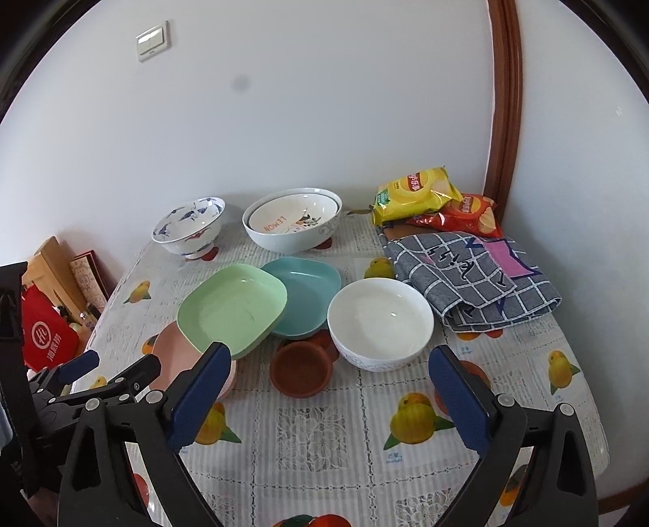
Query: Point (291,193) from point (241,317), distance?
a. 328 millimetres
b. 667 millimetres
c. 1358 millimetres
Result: a
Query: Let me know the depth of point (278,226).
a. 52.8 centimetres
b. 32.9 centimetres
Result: a
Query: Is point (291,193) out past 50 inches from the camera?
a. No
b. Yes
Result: a
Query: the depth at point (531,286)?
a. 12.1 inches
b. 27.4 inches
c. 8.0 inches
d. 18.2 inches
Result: a
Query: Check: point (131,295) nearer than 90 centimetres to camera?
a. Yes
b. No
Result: a
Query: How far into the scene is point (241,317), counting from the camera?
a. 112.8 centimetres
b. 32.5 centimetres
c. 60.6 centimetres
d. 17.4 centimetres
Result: b
